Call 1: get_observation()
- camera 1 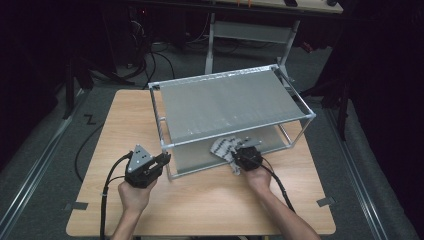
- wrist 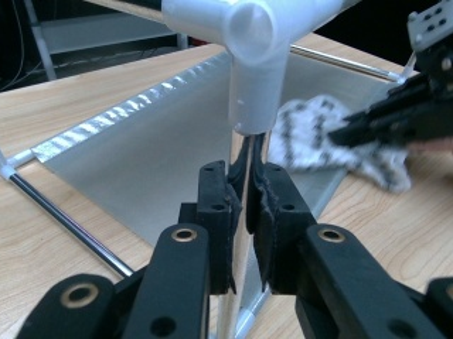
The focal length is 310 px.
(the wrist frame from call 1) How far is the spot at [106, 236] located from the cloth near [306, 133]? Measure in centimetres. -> Around 22.0 cm.
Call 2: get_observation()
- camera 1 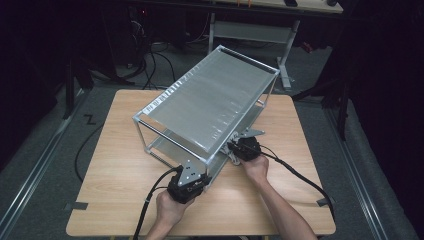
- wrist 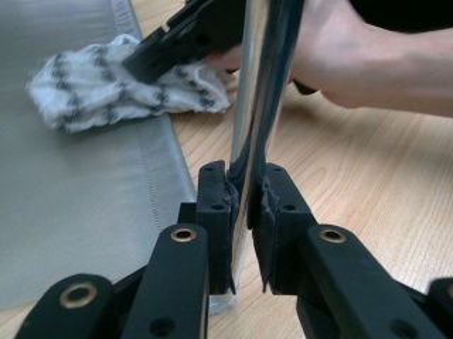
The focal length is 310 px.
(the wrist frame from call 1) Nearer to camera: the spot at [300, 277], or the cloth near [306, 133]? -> It looks like the spot at [300, 277] is nearer.
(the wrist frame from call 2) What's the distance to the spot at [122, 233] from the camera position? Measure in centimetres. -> It's roughly 18.3 cm from the lens.
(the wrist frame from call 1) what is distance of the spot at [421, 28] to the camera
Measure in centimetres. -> Close to 23.4 cm.
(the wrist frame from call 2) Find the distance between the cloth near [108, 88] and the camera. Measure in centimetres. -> Somewhere near 21.9 cm.
